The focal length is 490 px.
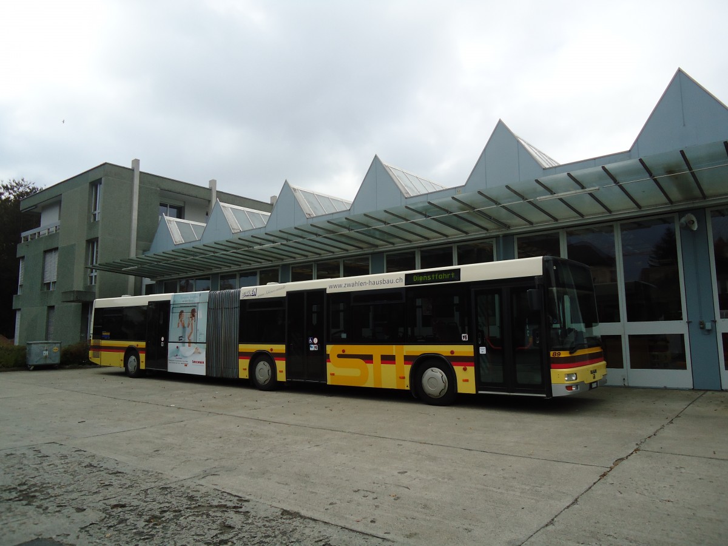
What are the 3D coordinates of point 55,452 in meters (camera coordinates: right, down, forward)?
(-4.28, 2.49, 6.85)

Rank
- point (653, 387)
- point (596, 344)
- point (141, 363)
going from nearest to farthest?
point (596, 344), point (653, 387), point (141, 363)

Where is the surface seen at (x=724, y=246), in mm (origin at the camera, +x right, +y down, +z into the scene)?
(8225, -617, 11289)

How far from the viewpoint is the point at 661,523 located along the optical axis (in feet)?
13.3

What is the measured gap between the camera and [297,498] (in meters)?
4.86

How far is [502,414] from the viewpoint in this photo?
946cm

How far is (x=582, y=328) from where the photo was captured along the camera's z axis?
947cm

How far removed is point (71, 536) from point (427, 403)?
7680 millimetres

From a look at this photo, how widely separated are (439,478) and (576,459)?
1.86 m

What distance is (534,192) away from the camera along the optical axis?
1154 centimetres

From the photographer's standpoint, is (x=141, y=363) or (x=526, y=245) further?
(x=141, y=363)

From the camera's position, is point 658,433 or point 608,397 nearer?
point 658,433

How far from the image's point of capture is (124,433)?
812 centimetres

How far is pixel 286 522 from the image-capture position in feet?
13.9

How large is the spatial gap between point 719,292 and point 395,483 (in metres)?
9.88

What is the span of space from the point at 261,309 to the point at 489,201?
6.87 metres

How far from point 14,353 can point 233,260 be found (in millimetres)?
10865

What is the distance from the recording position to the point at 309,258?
64.0ft

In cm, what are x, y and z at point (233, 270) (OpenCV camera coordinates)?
(-604, -13, 2281)

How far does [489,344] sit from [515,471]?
424 centimetres

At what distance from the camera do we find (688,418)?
823 cm

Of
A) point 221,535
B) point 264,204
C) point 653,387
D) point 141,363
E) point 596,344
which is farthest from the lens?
point 264,204

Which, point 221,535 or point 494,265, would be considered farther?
point 494,265
